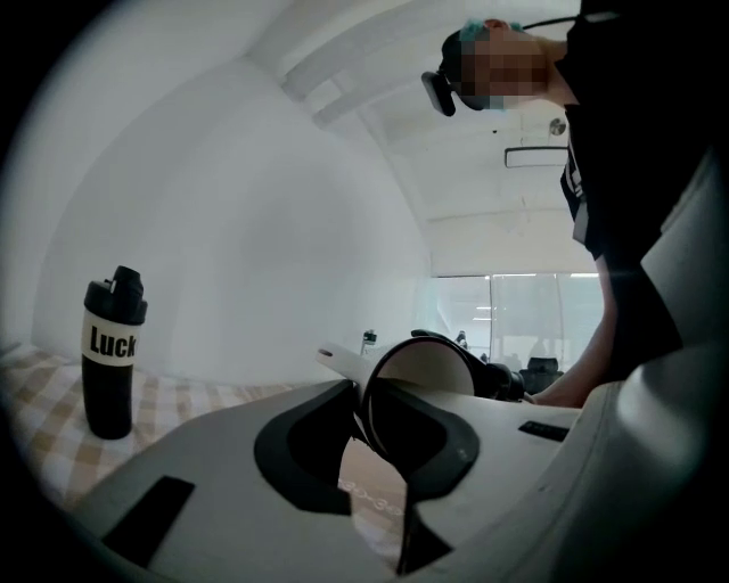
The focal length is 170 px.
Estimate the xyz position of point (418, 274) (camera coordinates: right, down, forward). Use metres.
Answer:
(0.688, -0.192, 2.074)

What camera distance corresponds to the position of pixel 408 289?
1693mm

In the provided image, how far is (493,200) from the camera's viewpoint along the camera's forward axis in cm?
225.5

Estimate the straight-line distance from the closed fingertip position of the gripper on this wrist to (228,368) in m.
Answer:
0.491

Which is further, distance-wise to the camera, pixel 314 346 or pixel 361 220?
pixel 361 220

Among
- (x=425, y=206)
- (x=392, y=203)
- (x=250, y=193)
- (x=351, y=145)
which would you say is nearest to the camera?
(x=250, y=193)

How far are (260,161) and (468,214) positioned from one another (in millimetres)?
3305

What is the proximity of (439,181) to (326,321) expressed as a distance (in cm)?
272.8

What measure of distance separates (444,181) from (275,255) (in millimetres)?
2792

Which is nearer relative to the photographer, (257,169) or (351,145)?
(257,169)

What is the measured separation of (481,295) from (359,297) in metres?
2.657

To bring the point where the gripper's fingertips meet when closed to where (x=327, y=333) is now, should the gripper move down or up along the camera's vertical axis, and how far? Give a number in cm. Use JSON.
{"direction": "down", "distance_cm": 13.3}

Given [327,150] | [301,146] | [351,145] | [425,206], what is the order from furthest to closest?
[425,206] > [351,145] > [327,150] > [301,146]

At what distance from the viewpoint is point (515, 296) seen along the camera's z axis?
7.502 ft

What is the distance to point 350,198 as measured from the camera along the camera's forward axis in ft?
2.934

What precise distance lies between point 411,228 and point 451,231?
1.391 meters

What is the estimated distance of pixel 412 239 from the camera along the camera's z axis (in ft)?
6.408

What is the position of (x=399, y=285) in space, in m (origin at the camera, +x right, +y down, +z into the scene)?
(0.312, -0.044, 1.473)

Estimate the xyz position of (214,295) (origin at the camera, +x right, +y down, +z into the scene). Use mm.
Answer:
(-386, 14, 362)

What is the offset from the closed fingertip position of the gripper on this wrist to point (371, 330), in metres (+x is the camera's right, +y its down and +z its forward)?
(0.035, 0.155, 0.752)

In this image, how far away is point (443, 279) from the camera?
2967 mm

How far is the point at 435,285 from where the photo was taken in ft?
9.350

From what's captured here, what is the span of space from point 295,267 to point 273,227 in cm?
15.7

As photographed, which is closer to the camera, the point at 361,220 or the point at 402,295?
the point at 361,220

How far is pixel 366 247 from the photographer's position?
101.9 centimetres

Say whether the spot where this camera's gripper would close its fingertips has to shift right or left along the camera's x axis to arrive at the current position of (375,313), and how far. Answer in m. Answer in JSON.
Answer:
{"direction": "right", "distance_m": 0.068}

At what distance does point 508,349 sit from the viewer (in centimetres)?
222.6
